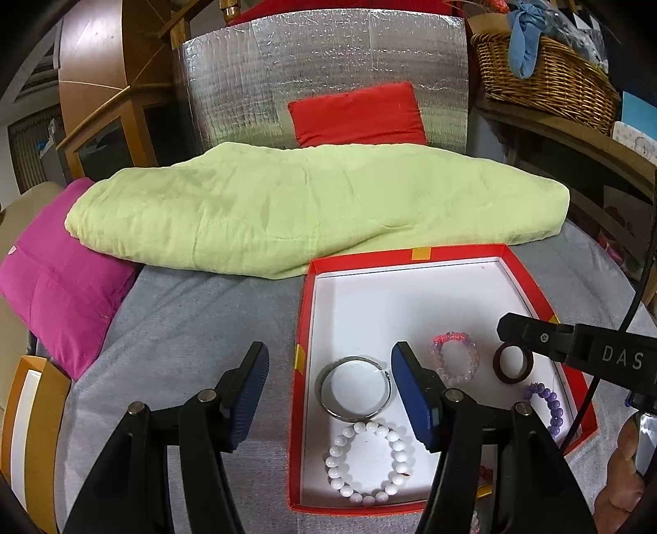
**depth of the point at x=278, y=424
Measure in mm.**
Approximately 188 millimeters.

**Which one is closer to the lens, the point at x=173, y=295 or the point at x=156, y=329, in this image?**
The point at x=156, y=329.

**whats closer to the camera the point at x=362, y=145 or the point at x=323, y=219**
The point at x=323, y=219.

**how far is it the point at x=323, y=219 to the point at x=278, y=424
Measure in mm.**
Approximately 234 millimeters.

**Tell me the distance between the camera and the point at x=530, y=228. Measure in mm.**
Approximately 293 millimeters.

